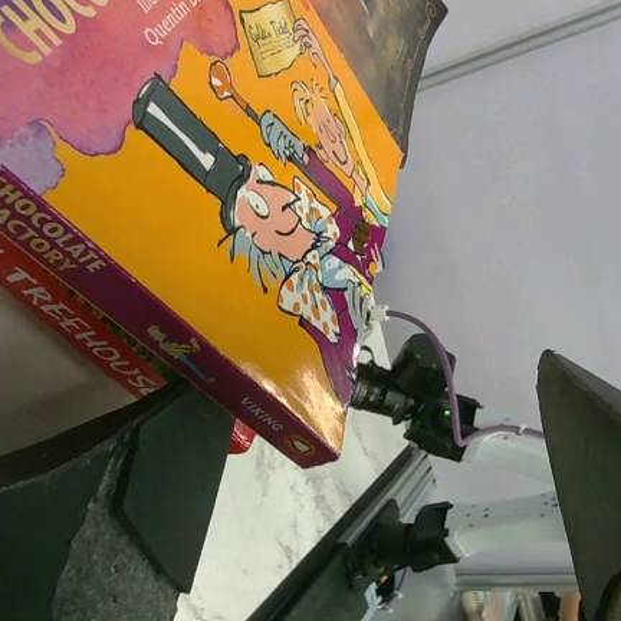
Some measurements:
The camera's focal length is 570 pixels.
Prompt: How far laterally do the gripper fingers have to travel to be aligned with the Roald Dahl book located at (173, 118)?
Response: 0.045 m to the left

Prompt: how far ahead of the gripper tips is the Roald Dahl book located at (173, 118) along its axis
Response: approximately 0.027 m

